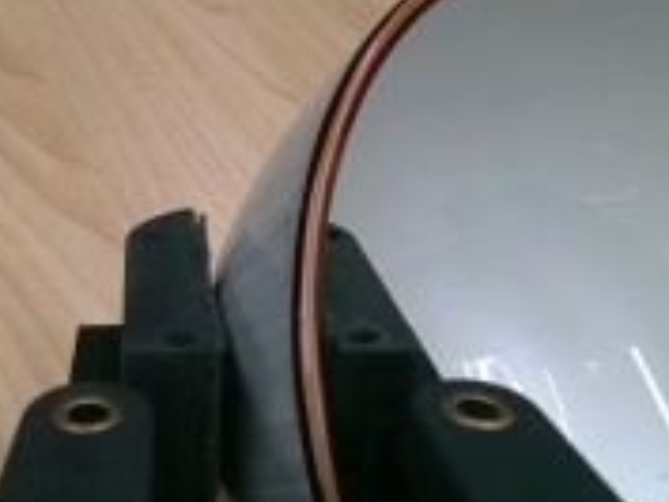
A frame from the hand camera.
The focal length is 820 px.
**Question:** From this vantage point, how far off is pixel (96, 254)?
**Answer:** 27.9 cm

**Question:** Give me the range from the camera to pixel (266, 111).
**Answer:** 34.5 cm

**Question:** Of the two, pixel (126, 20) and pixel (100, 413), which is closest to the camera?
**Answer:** pixel (100, 413)

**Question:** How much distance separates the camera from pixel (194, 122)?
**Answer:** 33.1 cm

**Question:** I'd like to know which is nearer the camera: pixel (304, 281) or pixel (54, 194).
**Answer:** pixel (304, 281)

